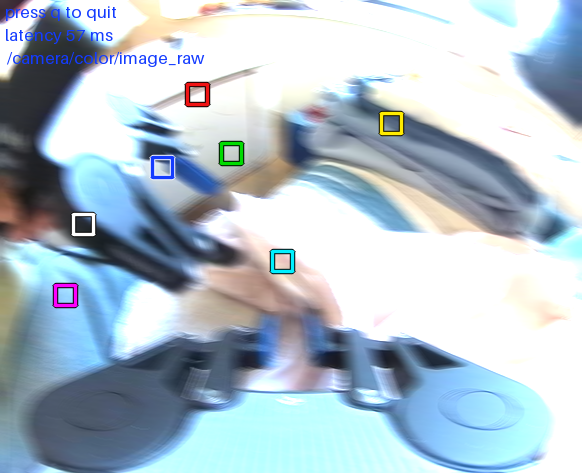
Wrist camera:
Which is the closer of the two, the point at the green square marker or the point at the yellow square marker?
the point at the yellow square marker

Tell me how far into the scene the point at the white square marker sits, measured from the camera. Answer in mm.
90 mm

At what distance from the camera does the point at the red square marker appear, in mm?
380 mm

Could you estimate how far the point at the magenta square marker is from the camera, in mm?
156 mm

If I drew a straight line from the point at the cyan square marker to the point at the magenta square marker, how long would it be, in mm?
175 mm

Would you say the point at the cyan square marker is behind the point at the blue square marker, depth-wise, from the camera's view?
no

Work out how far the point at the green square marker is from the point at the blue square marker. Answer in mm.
161 mm

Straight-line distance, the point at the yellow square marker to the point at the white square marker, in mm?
313 mm

